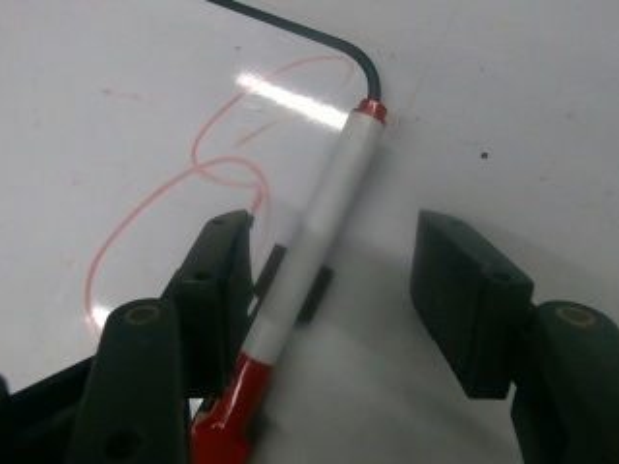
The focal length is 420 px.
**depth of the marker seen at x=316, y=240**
12.1 cm

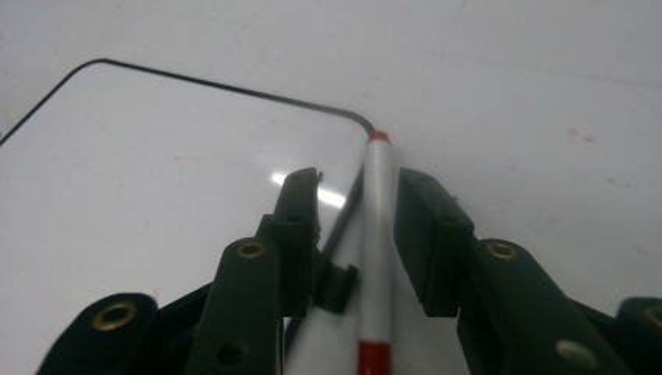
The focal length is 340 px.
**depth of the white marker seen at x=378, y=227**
11.0 cm

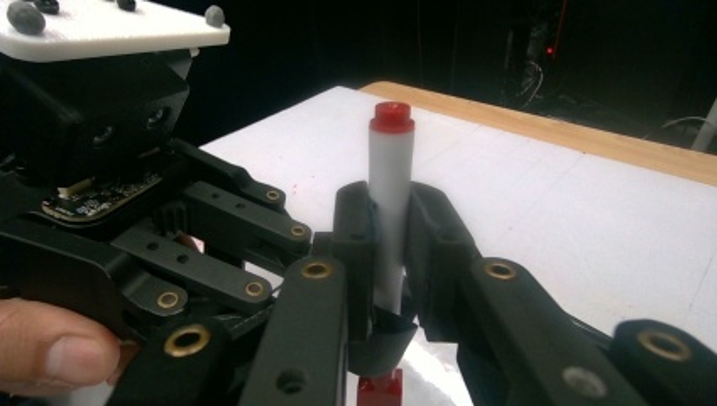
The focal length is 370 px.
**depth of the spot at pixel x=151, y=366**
5.1 cm

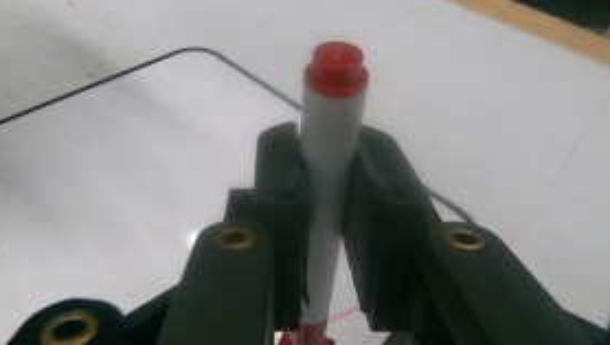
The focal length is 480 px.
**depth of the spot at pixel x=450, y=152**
25.7 cm

